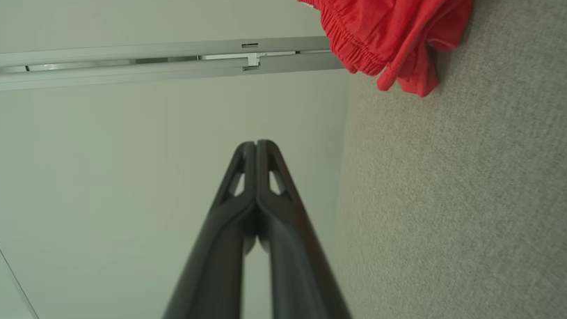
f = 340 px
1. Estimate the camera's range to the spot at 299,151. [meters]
0.794
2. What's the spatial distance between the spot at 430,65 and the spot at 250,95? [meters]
0.521
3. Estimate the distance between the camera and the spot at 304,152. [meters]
0.797
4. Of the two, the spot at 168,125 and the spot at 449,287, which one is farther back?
spot at 168,125
